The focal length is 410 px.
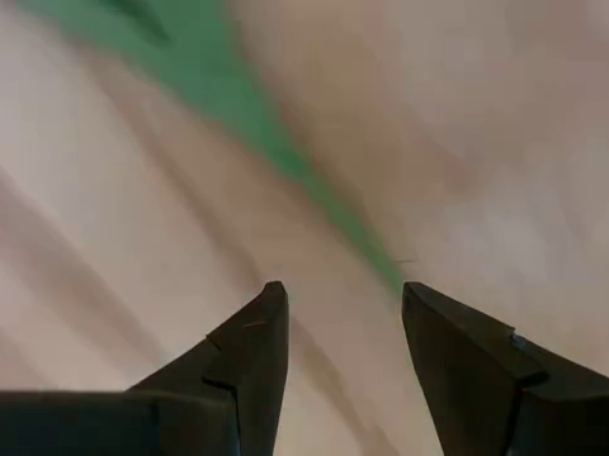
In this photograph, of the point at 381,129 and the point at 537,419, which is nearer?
the point at 537,419

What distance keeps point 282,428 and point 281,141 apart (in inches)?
4.36

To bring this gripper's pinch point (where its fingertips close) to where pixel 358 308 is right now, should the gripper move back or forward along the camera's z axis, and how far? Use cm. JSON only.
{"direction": "forward", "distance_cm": 2.6}

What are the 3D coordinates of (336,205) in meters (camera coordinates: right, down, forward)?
(0.010, -0.007, 0.122)

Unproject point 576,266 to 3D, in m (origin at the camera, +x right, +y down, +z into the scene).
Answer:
(0.085, 0.012, 0.127)

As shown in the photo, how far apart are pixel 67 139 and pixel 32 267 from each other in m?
0.047

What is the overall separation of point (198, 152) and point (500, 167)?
0.281 ft

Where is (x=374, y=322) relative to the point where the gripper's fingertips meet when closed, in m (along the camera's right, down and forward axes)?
(0.013, 0.011, 0.028)

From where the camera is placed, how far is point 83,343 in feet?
0.476

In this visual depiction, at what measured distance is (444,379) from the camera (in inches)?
3.11

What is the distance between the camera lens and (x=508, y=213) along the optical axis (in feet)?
0.397

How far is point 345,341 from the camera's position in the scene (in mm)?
141

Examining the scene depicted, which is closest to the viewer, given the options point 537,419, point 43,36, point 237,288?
point 537,419

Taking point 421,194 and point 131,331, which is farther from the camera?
point 131,331

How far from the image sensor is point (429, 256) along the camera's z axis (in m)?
0.127

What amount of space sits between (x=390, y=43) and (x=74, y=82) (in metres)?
0.085

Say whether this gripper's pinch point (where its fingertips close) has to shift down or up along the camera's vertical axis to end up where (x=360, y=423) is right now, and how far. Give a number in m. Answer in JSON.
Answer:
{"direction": "down", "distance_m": 0.055}

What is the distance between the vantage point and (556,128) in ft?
0.364

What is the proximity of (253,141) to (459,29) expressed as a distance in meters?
0.060

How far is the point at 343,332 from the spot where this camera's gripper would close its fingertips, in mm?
34

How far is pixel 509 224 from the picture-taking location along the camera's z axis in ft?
0.401

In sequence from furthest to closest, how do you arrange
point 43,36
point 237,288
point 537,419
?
point 237,288
point 43,36
point 537,419

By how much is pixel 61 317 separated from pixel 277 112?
0.103m

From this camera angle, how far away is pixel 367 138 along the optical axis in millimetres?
114

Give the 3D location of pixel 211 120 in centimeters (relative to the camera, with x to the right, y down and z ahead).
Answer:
(-2.6, -3.0, 11.3)

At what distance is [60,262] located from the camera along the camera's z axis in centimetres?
13.3
